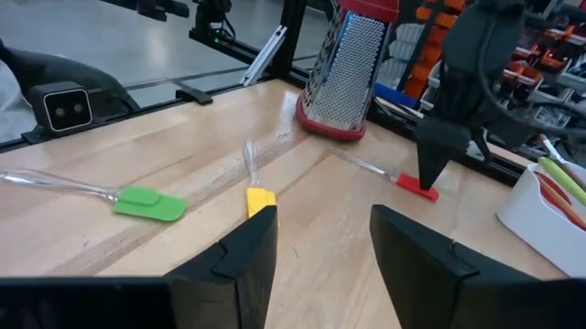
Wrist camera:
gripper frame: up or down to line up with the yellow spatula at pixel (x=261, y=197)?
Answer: down
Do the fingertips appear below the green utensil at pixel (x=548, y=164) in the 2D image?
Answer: yes
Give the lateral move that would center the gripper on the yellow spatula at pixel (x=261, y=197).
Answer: 4.7 cm to the left
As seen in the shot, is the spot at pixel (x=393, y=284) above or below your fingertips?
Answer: below
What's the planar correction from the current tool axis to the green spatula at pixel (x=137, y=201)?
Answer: 15.7 cm to the left, 7.2 cm down
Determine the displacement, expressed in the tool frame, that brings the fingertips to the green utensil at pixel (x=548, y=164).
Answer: 32.9 cm to the right, 8.1 cm down, 27.5 cm forward
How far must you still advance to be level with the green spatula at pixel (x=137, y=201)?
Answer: 15.2 cm
